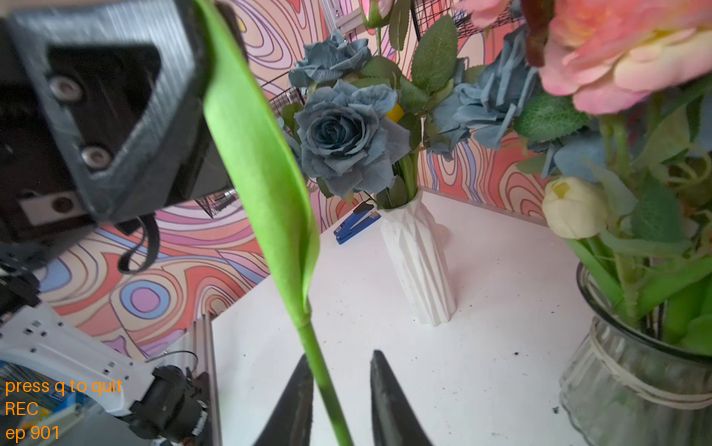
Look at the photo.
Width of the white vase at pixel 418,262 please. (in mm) approx. 77 mm
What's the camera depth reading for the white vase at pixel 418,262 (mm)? approx. 366 mm
